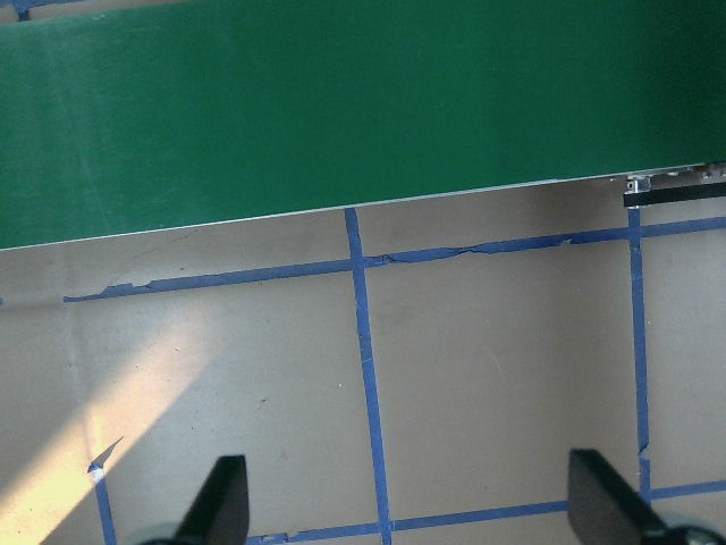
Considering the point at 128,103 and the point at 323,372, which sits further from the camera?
the point at 323,372

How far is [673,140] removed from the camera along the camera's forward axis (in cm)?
36.3

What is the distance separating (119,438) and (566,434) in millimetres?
391

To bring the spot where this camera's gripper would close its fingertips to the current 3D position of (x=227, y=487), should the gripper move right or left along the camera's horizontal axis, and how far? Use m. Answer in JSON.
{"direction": "left", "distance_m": 0.045}

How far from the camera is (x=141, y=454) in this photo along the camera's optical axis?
1.508 ft

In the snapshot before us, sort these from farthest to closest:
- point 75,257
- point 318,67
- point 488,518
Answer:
point 488,518 → point 75,257 → point 318,67

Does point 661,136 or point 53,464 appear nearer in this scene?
point 661,136

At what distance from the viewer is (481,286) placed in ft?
1.470

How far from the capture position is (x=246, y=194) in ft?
1.189

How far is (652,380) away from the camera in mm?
461

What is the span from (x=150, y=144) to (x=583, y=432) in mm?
422

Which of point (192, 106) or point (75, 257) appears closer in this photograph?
point (192, 106)

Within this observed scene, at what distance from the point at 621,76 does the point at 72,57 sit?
1.221 feet

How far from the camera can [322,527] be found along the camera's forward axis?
18.55 inches

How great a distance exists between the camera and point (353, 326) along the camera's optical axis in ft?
1.478

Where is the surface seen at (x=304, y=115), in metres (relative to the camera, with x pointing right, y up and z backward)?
(-0.041, 0.107, -0.358)

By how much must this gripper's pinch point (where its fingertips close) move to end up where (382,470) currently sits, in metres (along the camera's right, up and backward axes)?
(0.004, -0.117, -0.306)

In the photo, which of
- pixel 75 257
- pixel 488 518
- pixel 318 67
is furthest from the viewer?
pixel 488 518

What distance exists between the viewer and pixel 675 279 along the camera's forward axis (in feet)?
1.478

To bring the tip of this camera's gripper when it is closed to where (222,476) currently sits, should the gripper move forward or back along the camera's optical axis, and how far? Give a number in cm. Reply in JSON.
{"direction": "back", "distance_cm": 2.9}

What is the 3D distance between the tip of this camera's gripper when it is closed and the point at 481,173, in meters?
0.248

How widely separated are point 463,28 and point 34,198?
0.316m

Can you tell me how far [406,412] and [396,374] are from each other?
3.6cm

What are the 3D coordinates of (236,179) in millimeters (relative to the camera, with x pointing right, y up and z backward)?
(-88, 63, -362)

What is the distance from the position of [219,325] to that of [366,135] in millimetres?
206

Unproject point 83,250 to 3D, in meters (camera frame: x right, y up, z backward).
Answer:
(-0.234, 0.018, -0.438)

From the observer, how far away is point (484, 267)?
446 millimetres
